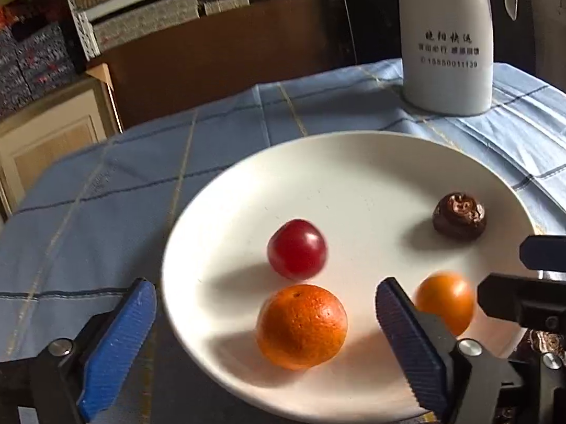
**After the wrist spins the camera 180 degrees about its viewing axis, where does the white thermos jug appear, left or right?**
left

**If a horizontal line sweeps up the photo from its bottom edge, which would it touch first, the smaller orange fruit at pixel 446,302 or the dark brown fruit at pixel 459,216?**
the smaller orange fruit

**Seen from the camera, does reaching the red plum from its left put the hand between the dark brown fruit at pixel 459,216 and the red plum?**
no

**When the smaller orange fruit at pixel 446,302 is dragged toward the photo's centre, which side of it leads, right or left?**
left

**Does a band rising from the image's bottom edge touch the dark brown fruit at pixel 459,216 before it touches the smaller orange fruit at pixel 446,302?**
no

**Want the white thermos jug farther from the image centre? Push it from which side, right or left?**
left

